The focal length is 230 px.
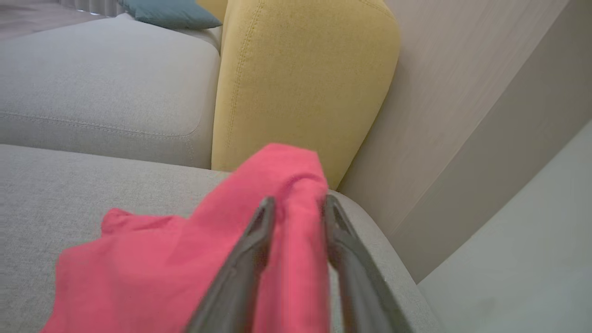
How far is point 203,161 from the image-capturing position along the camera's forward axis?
51.8 centimetres

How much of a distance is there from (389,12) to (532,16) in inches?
7.82

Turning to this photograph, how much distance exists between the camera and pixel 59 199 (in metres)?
0.219

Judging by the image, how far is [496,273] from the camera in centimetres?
47.3

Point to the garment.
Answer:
[184, 259]

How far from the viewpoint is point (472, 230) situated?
50.6 centimetres

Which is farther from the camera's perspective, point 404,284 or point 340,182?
point 340,182

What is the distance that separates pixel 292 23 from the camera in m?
0.330

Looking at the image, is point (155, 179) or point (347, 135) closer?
point (155, 179)

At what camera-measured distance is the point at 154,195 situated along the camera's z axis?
0.266 metres

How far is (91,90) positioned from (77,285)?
458 millimetres

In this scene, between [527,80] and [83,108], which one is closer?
[527,80]

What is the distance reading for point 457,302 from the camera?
1.754 ft

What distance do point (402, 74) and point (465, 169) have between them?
0.215 meters

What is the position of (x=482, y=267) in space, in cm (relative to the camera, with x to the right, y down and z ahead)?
(41.7, 18.5, 49.9)

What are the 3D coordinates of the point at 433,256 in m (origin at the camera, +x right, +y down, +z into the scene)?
(0.328, 0.172, 0.540)

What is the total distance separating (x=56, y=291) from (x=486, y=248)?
690 mm

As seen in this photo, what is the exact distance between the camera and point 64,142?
38.9 cm
